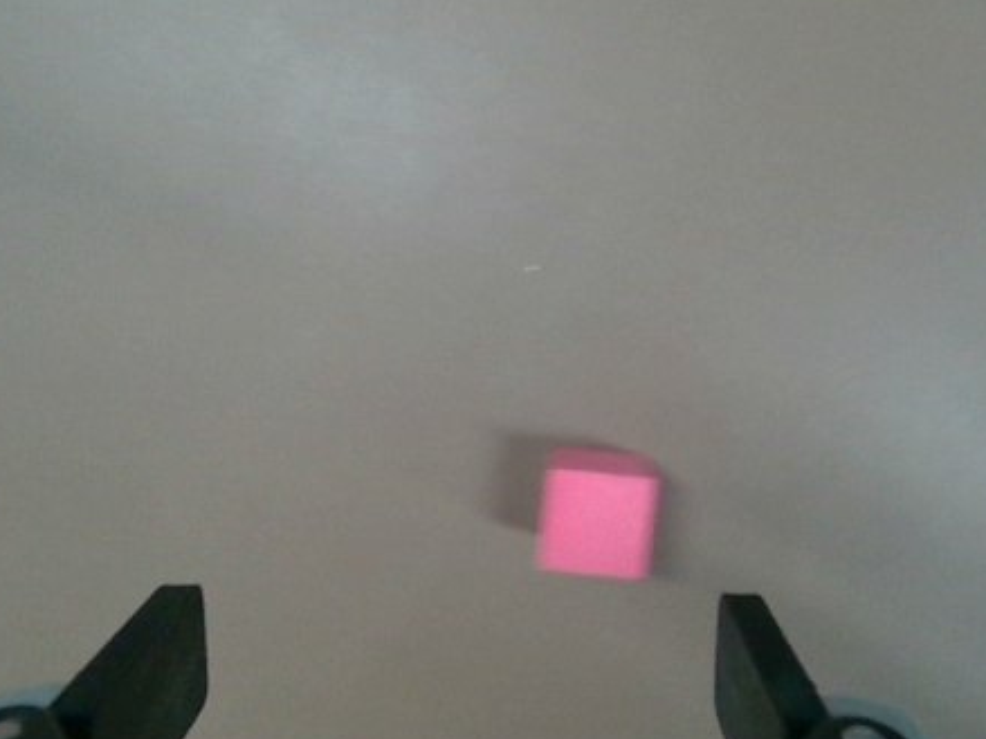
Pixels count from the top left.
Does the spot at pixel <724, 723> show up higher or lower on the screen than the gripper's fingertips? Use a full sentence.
In the image, the spot at pixel <724, 723> appears lower than the gripper's fingertips.

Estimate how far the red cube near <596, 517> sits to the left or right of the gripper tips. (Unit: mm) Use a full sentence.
Lining my fingers up with the red cube near <596, 517> takes a sideways move of 55 millimetres right.

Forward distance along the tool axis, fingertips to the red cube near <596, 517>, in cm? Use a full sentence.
To be level with the red cube near <596, 517>, the gripper must still advance 32.2 centimetres.

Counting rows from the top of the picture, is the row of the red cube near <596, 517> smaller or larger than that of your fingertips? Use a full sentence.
The row number is smaller for the red cube near <596, 517>.

